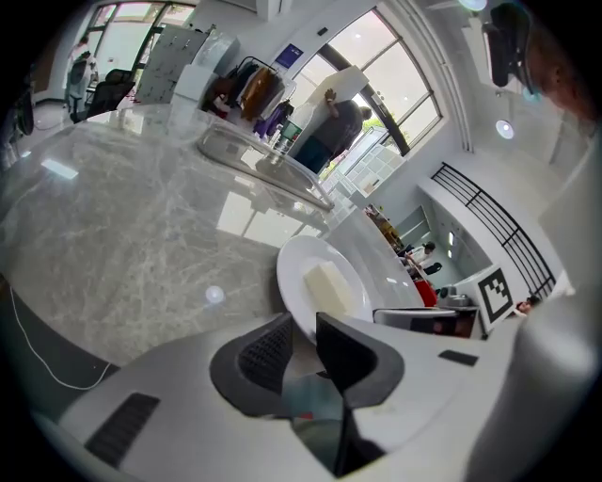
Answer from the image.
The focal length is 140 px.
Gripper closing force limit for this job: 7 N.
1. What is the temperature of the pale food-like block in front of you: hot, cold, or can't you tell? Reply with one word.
Unknown
2. The spot at pixel column 275, row 218 vs the spot at pixel column 366, row 275, which is nearer the lens?
The spot at pixel column 275, row 218.
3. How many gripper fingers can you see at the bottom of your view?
There are two gripper fingers.
4. At what distance from the camera does the spot at pixel column 243, row 145 appear?
30.9 centimetres.
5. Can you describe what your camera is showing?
A two-fingered gripper is over a shiny grey marbled counter near a white plate holding a pale block, in a bright room with large windows, hanging clothes and people in the background.
6. Need depth of the white plate at column 299, row 273 from the camera.
14.3 centimetres.
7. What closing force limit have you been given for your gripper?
7 N
